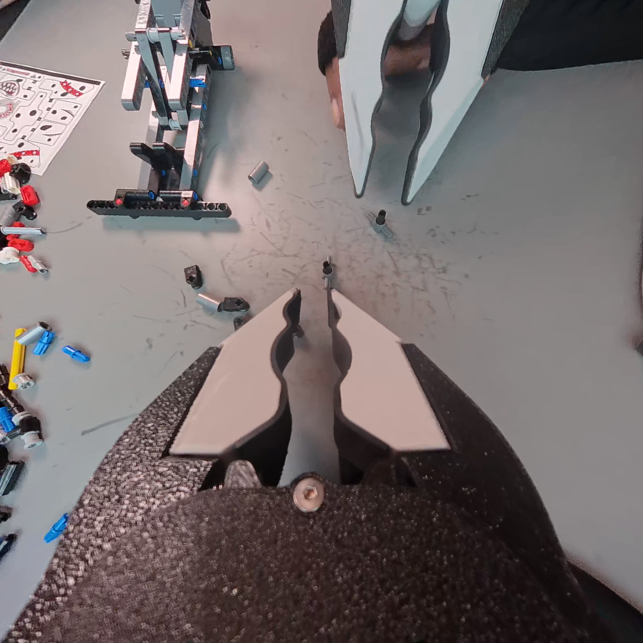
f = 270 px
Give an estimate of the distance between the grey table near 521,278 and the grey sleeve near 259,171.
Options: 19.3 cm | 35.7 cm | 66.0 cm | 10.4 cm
19.3 cm
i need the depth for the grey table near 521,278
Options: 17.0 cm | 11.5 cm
17.0 cm
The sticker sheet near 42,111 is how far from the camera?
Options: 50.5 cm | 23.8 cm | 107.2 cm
23.8 cm
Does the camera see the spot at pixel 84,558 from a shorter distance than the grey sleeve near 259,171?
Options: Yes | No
Yes
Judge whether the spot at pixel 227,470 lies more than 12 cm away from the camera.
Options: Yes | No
No
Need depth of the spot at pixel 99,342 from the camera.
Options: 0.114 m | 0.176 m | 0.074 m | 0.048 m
0.176 m
